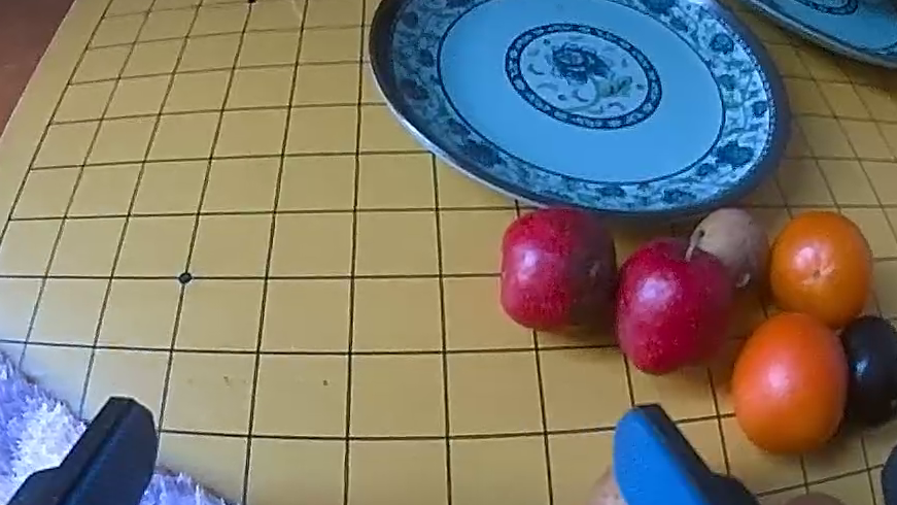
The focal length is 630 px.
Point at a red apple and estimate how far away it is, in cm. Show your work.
Position in the image: (557, 253)
Edges: (558, 208), (558, 329)
Apparent size = 329 - 208 = 121 px
True size ≈ 2.8 cm
Distance from the camera = focal length × true size / apparent size = 630 × 2.8 / 121 = 14.6 cm
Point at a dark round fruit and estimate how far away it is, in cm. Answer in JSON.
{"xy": [877, 356], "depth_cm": 12.0}
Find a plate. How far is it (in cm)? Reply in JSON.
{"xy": [562, 71], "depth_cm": 20.9}
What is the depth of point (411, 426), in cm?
14.5
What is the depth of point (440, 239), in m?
0.175
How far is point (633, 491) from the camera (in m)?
0.093
